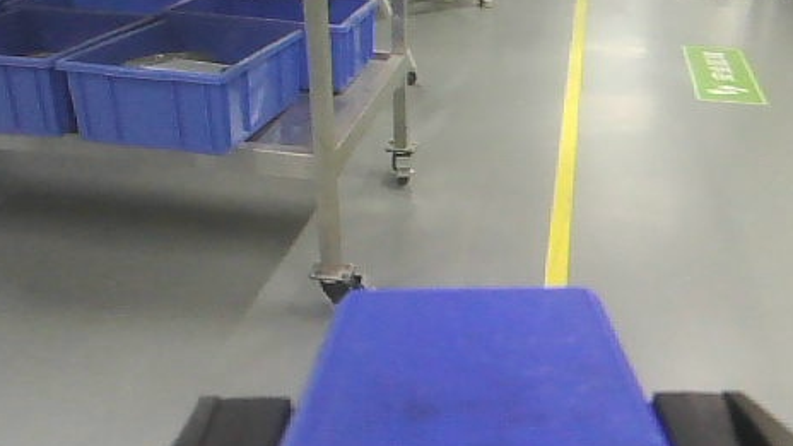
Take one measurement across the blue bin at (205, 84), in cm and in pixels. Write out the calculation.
Physical span ≈ 49.3 cm
Endpoints: (68, 79), (299, 89)
Apparent span = sqrt((299 - 68)^2 + (89 - 79)^2) = 231 px
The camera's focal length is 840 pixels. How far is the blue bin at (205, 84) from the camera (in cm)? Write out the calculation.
Distance = focal length * physical span / apparent span = 840 * 49.3 / 231 = 179.3 cm
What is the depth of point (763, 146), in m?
2.691
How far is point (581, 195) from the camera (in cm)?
235.2
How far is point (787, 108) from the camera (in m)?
2.981
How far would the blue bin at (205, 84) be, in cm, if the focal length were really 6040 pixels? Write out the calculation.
Distance = focal length * physical span / apparent span = 6040 * 49.3 / 231 = 1289.1 cm
